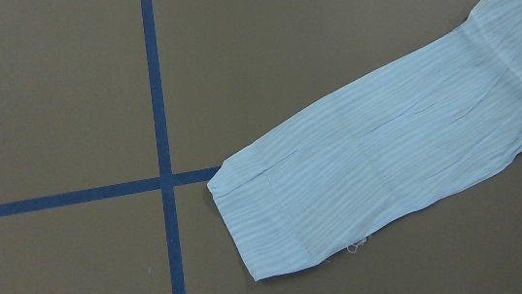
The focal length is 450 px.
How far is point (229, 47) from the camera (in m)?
0.419
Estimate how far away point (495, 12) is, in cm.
45.2
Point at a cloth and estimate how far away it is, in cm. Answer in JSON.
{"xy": [432, 124], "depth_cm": 41.6}
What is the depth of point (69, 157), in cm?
38.1
